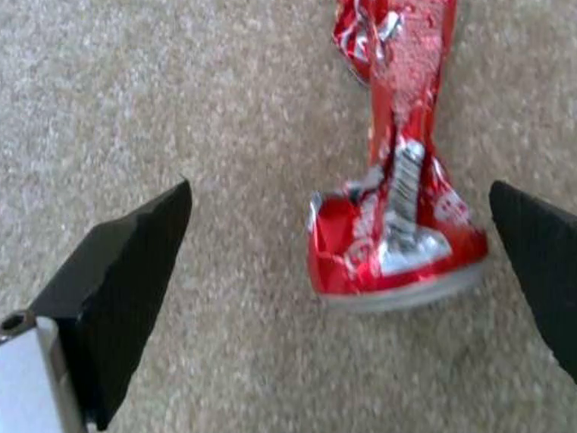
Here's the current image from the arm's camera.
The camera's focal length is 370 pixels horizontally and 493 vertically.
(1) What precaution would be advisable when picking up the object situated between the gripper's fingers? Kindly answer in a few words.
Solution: Beware of sharp edges.
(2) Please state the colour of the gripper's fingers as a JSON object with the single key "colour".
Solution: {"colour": "black"}
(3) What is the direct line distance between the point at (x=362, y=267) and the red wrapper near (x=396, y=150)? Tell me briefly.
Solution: That's roughly 3.2 cm.
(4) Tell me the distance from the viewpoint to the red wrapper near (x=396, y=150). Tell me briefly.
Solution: Roughly 12.0 cm.
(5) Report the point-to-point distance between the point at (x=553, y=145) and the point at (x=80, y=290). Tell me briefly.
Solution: I get 15.7 cm.
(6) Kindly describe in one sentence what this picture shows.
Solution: A crushed red and silver metallic object, resembling a flattened drink can, lies on a speckled beige surface between two gripper fingers.
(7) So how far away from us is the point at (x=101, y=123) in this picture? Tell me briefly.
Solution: Maybe 18.7 cm.
